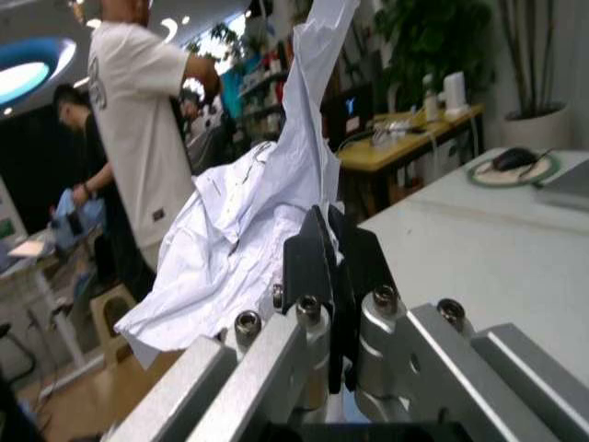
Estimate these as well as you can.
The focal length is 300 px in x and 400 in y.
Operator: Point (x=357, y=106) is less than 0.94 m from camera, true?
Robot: no
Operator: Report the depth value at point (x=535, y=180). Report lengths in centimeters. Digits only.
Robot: 75
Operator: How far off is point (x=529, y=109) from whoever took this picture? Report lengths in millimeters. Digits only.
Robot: 2173
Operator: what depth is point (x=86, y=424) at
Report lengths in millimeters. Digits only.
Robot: 1733
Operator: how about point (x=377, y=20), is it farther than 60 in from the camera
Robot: yes
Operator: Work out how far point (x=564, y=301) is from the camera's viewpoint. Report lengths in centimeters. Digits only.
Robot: 45
